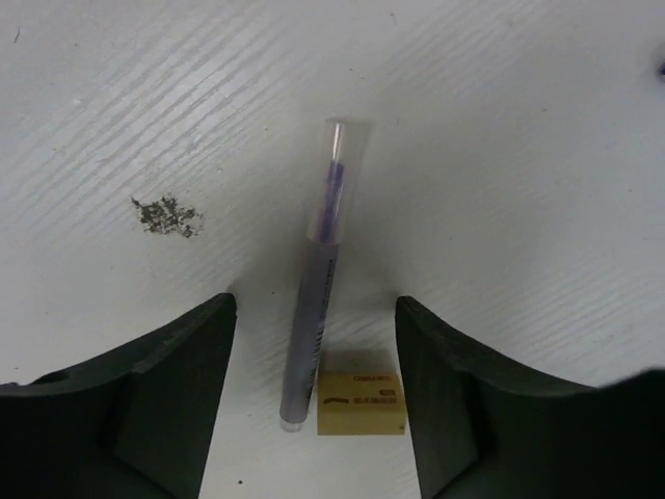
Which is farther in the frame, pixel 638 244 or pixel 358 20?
pixel 638 244

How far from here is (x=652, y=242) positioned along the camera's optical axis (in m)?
0.144

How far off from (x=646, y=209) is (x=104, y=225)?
18.8 cm

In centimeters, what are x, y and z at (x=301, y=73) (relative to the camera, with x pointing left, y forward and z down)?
(0.8, 12.3, -5.5)

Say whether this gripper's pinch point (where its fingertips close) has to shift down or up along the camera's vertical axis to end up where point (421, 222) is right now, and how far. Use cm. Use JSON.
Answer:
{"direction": "up", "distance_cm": 2.8}

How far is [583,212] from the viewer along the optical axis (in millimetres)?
140

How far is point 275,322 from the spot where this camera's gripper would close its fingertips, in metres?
0.017

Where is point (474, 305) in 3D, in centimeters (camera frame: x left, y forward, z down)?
(-5.5, 15.1, 1.8)

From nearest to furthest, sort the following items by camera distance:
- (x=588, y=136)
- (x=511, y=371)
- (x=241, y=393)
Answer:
(x=511, y=371), (x=588, y=136), (x=241, y=393)

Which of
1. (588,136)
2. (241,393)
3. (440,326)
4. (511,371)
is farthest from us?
(241,393)

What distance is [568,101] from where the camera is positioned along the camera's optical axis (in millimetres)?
127

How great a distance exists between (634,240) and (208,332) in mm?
149

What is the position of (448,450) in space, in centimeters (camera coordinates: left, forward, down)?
(-2.5, 8.4, 4.1)

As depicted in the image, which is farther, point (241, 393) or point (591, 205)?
point (241, 393)

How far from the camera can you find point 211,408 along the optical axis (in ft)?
0.404

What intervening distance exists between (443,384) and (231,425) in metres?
0.113

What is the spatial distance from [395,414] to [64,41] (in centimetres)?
15.8

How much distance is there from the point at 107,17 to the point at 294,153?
0.216 feet

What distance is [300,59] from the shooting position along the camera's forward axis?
121mm

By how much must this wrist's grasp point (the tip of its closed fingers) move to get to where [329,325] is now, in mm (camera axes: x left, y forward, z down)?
(-6, 4, 10)

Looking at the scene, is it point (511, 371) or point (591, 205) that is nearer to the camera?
point (511, 371)

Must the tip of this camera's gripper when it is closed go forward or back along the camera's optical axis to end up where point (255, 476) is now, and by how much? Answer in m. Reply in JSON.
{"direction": "forward", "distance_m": 0.030}

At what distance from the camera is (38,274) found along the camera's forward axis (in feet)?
0.473

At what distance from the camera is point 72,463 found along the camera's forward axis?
0.061 m

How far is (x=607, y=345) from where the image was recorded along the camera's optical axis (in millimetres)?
159

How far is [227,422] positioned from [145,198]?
3.81 inches

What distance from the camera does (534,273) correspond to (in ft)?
0.484
